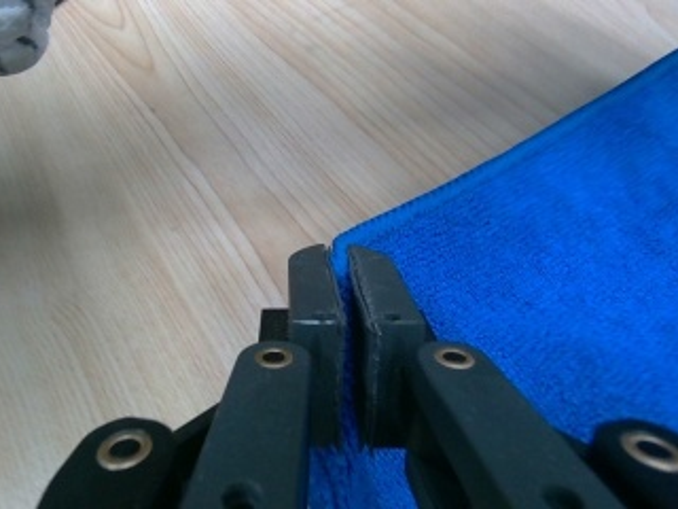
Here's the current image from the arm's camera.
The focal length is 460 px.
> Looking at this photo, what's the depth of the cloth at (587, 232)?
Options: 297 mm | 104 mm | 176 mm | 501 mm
176 mm
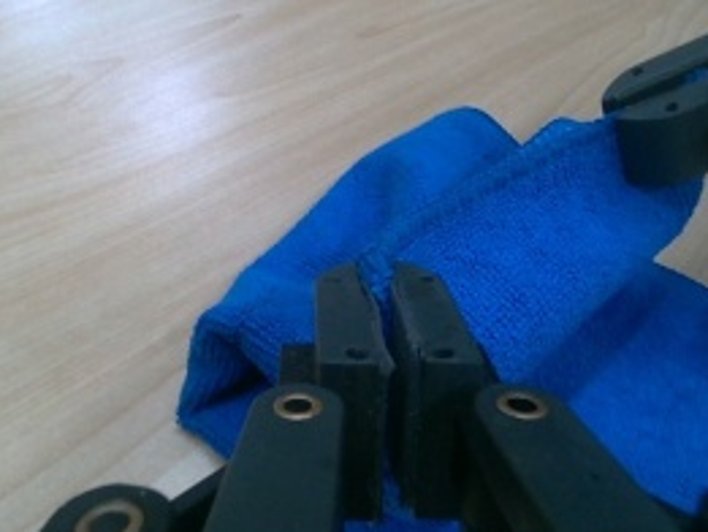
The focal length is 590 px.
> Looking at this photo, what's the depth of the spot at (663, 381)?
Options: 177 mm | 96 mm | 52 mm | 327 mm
177 mm
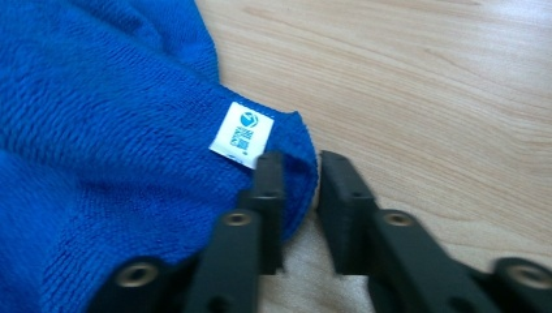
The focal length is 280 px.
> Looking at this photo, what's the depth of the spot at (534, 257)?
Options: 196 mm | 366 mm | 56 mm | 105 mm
105 mm
